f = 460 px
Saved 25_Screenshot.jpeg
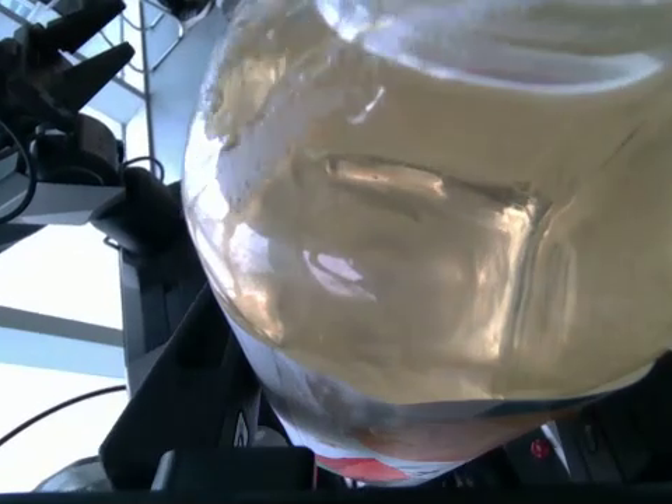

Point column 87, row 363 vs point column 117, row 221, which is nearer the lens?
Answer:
Point column 117, row 221
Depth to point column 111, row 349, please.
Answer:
1.85 m
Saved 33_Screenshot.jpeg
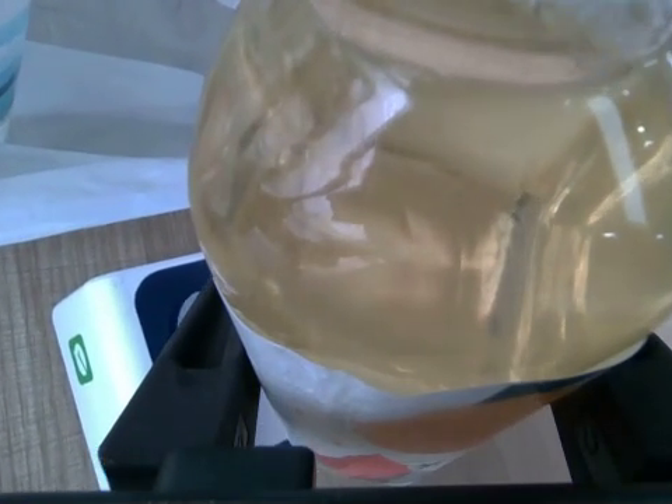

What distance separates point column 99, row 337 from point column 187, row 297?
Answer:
0.03 m
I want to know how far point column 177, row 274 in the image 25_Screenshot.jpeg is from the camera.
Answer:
0.52 m
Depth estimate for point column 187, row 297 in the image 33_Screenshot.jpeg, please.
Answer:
0.18 m
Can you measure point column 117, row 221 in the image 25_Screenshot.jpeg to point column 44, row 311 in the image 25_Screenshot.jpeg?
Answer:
1.50 m
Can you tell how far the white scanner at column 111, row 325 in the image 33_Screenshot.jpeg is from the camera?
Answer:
0.16 m
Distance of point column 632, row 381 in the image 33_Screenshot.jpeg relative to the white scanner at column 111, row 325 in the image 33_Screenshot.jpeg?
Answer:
0.16 m
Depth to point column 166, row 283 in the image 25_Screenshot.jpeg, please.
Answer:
0.52 m
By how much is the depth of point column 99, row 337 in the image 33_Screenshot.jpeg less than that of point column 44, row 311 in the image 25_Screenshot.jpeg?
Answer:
1.55 m
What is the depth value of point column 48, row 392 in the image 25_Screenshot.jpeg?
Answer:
1.70 m
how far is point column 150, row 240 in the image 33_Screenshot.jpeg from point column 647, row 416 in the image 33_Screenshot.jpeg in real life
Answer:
0.22 m
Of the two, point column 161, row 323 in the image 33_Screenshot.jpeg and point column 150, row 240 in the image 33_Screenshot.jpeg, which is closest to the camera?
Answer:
Point column 161, row 323 in the image 33_Screenshot.jpeg
